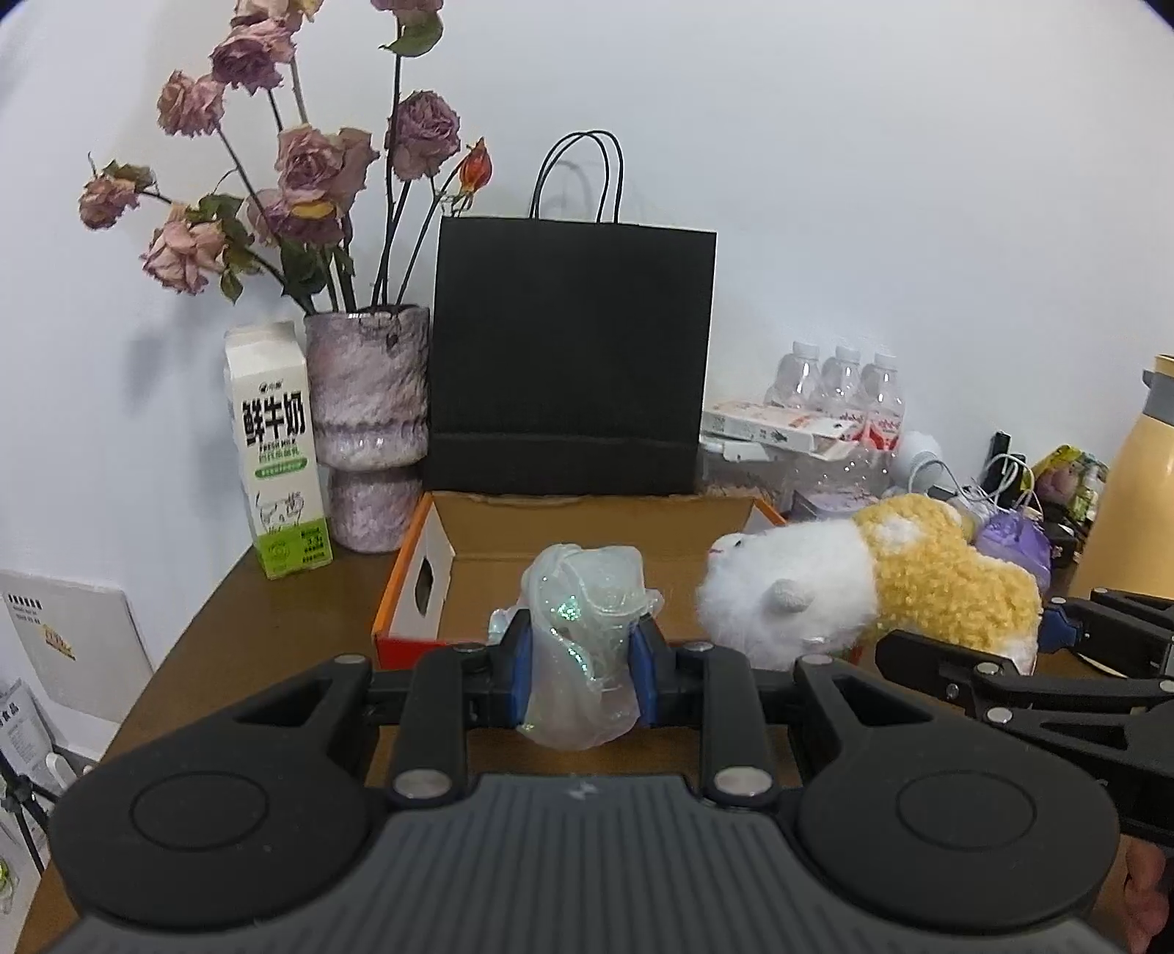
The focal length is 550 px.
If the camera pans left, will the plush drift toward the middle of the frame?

No

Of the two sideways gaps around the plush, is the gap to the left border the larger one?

Yes

